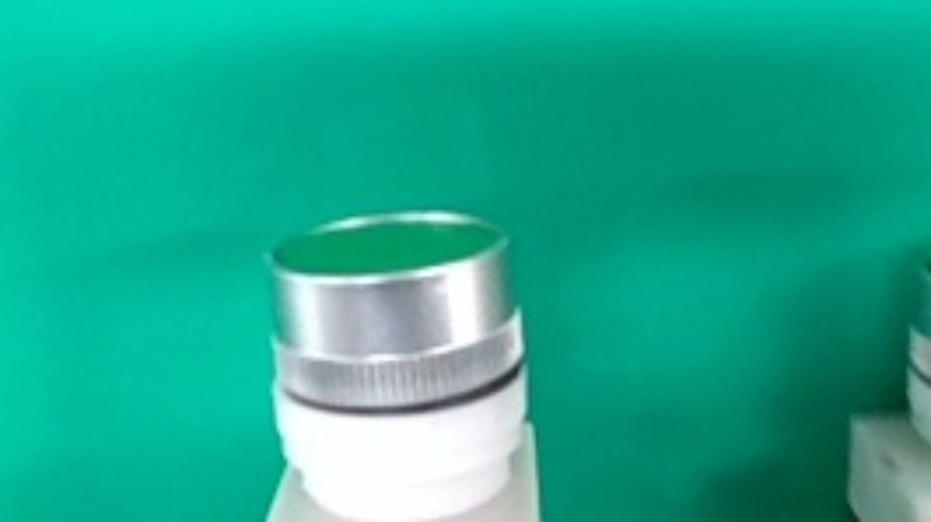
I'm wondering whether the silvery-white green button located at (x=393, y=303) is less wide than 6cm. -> Yes.
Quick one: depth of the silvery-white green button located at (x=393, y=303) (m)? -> 0.139
